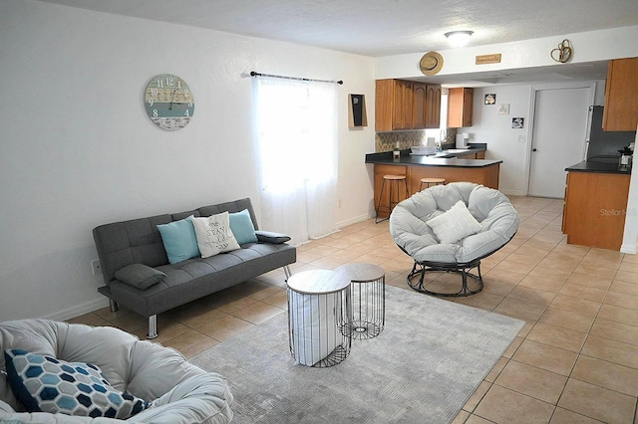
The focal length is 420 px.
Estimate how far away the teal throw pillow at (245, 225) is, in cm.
421.5
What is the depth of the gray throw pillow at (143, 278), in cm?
323.6
